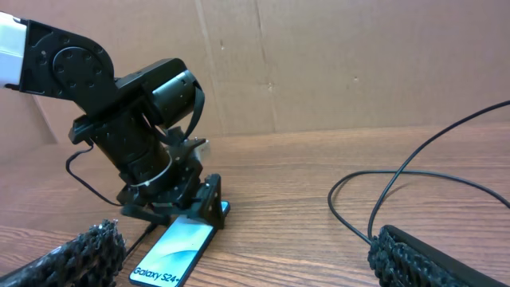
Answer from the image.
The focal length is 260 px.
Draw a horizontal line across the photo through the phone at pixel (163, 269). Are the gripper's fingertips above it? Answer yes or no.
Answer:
Yes
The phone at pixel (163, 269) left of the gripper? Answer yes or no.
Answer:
Yes
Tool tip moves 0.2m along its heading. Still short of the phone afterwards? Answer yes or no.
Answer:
No
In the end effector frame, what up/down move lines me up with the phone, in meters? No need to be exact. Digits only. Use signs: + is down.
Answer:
0.20
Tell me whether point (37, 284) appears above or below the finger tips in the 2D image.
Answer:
Below
